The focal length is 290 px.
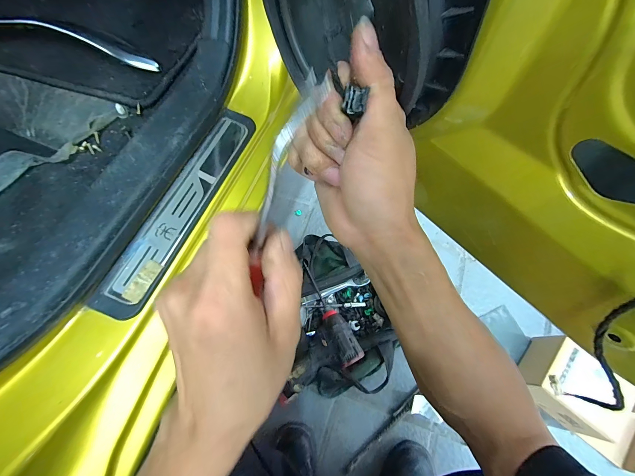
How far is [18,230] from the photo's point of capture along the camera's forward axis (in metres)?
0.330

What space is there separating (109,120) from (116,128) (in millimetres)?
19

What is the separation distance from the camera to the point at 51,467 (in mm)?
240

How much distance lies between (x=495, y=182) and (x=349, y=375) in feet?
1.578

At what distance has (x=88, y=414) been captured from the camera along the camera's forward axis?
269 mm

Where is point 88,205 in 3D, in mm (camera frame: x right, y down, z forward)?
(-257, -37, 322)

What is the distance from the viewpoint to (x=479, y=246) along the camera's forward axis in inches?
10.89

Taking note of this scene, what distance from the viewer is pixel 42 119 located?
43.9cm

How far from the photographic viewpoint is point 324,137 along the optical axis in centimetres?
17.9

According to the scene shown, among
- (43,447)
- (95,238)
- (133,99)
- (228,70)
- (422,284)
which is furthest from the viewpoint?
(133,99)

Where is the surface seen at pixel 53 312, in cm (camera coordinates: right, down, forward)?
(-25.4, 7.2, 27.5)

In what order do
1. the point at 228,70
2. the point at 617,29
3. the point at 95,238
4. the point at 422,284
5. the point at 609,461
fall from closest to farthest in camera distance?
the point at 617,29 → the point at 422,284 → the point at 95,238 → the point at 228,70 → the point at 609,461

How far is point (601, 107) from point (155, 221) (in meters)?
0.398

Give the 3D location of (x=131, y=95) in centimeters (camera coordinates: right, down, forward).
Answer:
(-28.6, -21.9, 43.9)

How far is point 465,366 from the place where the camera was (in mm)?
237

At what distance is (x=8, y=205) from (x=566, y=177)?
54.6cm

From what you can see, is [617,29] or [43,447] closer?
[617,29]

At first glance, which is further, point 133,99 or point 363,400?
point 363,400

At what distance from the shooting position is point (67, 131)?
1.419ft

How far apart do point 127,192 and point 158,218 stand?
42 mm

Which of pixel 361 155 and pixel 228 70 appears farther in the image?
pixel 228 70

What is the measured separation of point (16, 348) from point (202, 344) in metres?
0.246

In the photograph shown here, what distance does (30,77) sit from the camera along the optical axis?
466mm
